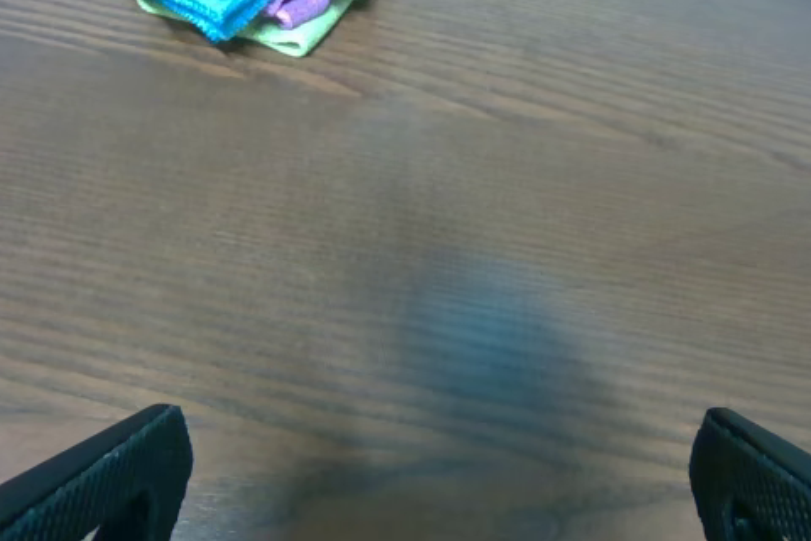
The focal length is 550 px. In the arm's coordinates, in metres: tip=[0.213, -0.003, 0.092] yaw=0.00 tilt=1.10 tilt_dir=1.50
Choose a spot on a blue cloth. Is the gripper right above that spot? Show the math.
Blue cloth: at (220, 12)
Where the gripper would land: (384, 531)
Error right in the image ~ -0.096 m
Error up in the image ~ 0.211 m
Image right, in the arm's axes = (cos(yaw), sin(yaw)) = (cos(0.00), sin(0.00)) = (1.000, 0.000)
Image up, in the arm's axes = (-sin(yaw), cos(yaw)) = (0.000, 1.000)
Move = error right * image right + error up * image up = -0.096 * (1.000, 0.000) + 0.211 * (0.000, 1.000) = (-0.096, 0.211) m
Goal = tip + move = (0.213, -0.003) + (-0.096, 0.211) = (0.117, 0.208) m
Length of the move = sqrt((-0.096)**2 + 0.211**2) = 0.232 m
Lined up (within 0.02 m)? 0.232 >= 0.02, so no
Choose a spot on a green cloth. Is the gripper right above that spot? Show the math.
Green cloth: at (294, 43)
Where the gripper would land: (384, 531)
Error right in the image ~ -0.066 m
Error up in the image ~ 0.233 m
Image right, in the arm's axes = (cos(yaw), sin(yaw)) = (cos(0.00), sin(0.00)) = (1.000, 0.000)
Image up, in the arm's axes = (-sin(yaw), cos(yaw)) = (0.000, 1.000)
Move = error right * image right + error up * image up = -0.066 * (1.000, 0.000) + 0.233 * (0.000, 1.000) = (-0.066, 0.233) m
Goal = tip + move = (0.213, -0.003) + (-0.066, 0.233) = (0.147, 0.230) m
Length of the move = sqrt((-0.066)**2 + 0.233**2) = 0.242 m
Lined up (within 0.02 m)? 0.242 >= 0.02, so no
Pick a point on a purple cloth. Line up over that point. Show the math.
Purple cloth: at (299, 4)
Where the gripper would land: (384, 531)
Error right in the image ~ -0.065 m
Error up in the image ~ 0.246 m
Image right, in the arm's axes = (cos(yaw), sin(yaw)) = (cos(0.00), sin(0.00)) = (1.000, 0.000)
Image up, in the arm's axes = (-sin(yaw), cos(yaw)) = (0.000, 1.000)
Move = error right * image right + error up * image up = -0.065 * (1.000, 0.000) + 0.246 * (0.000, 1.000) = (-0.065, 0.246) m
Goal = tip + move = (0.213, -0.003) + (-0.065, 0.246) = (0.148, 0.243) m
Length of the move = sqrt((-0.065)**2 + 0.246**2) = 0.254 m
Lined up already (within 0.02 m)? 0.254 >= 0.02, so no
